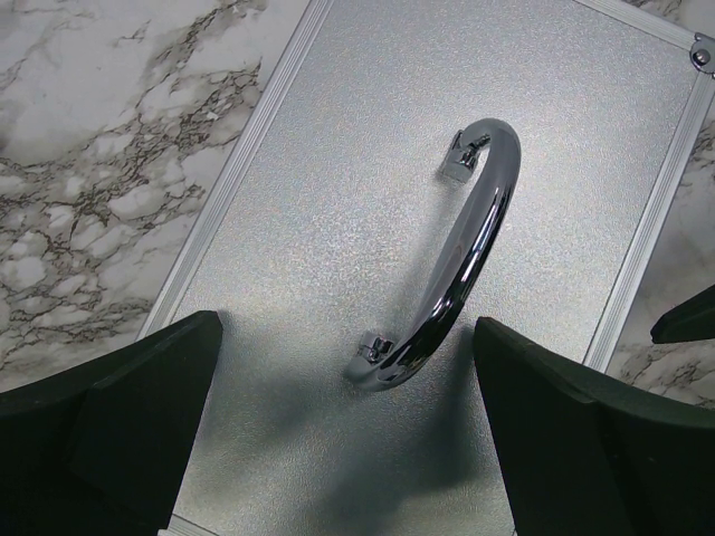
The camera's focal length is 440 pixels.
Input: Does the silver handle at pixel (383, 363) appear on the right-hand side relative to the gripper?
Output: yes
